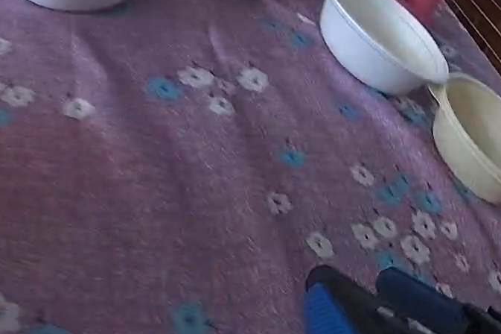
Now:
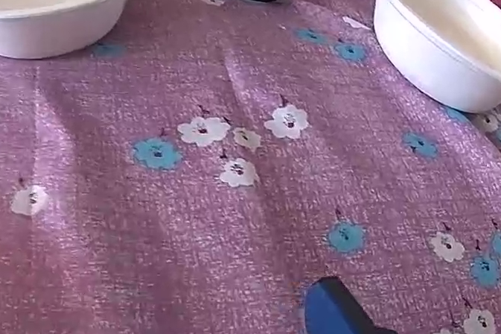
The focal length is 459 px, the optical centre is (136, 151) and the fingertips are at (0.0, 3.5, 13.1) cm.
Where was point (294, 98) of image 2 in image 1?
[258, 64]
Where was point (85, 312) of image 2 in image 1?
[125, 181]
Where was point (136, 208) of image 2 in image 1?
[153, 121]
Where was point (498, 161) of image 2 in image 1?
[403, 128]
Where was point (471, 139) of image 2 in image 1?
[385, 110]
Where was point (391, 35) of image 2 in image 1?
[332, 31]
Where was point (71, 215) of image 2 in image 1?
[110, 119]
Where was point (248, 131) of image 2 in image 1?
[226, 82]
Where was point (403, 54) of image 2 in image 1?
[340, 45]
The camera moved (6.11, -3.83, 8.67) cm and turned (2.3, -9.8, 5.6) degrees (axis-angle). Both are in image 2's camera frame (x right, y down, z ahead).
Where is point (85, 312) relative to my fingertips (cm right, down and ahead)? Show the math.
Match in image 1: (125, 181)
Lens distortion: small
With the camera's turn undone = (125, 181) rotated by (-2.3, 9.8, -5.6) degrees = (208, 197)
Disparity in x = 208 - 85 = 123 px
Pixels from centre = 208 - 136 = 72 px
Depth = (focal length * move right - pixels from centre * move ahead) / disparity = (459 * 6.11 - 72 * 8.67) / 123 = (2804.49 - 624.24) / 123 = 2180.25 / 123 = 17.7 cm
Right of the camera ~ -2.1 cm
Down from the camera ~ 6.5 cm
From the fingertips = (right, down, depth) - fingertips = (-2.1, 6.5, 17.7) - (0.0, 3.5, 13.1) = (-2.1, 3.0, 4.6) cm
Between the fingers? no
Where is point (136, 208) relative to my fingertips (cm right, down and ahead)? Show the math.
Match in image 1: (153, 121)
Lens distortion: small
With the camera's turn undone = (153, 121) rotated by (-2.3, 9.8, -5.6) degrees = (230, 134)
Disparity in x = 230 - 136 = 94 px
Pixels from centre = 230 - 136 = 94 px
Depth = (focal length * move right - pixels from centre * move ahead) / disparity = (459 * 6.11 - 94 * 8.67) / 94 = (2804.49 - 814.98) / 94 = 1989.51 / 94 = 21.2 cm
Right of the camera = (x - centre x) * depth / focal length = (136 - 136) * 21.2 / 459 = 0.0 cm
Down from the camera = (y - centre y) * depth / focal length = (208 - 151) * 21.2 / 459 = 2.6 cm
From the fingertips = (right, down, depth) - fingertips = (0.0, 2.6, 21.2) - (0.0, 3.5, 13.1) = (0.0, -0.9, 8.1) cm
Between the fingers? no
